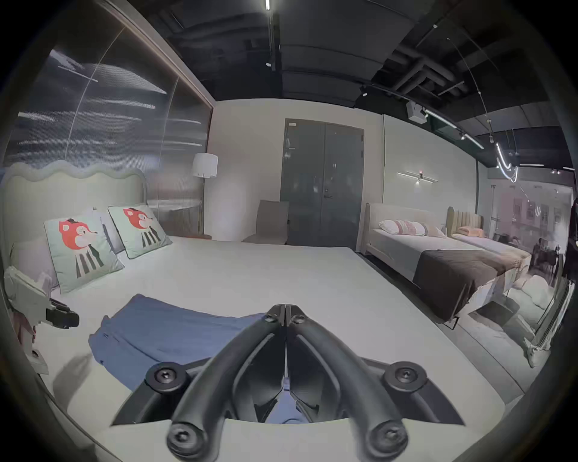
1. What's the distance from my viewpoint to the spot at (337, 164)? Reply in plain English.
I'd say 2.75 m.
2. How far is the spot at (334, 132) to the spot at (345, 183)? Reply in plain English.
~0.95 m
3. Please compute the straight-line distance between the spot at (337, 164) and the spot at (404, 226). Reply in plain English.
They're about 1.53 m apart.
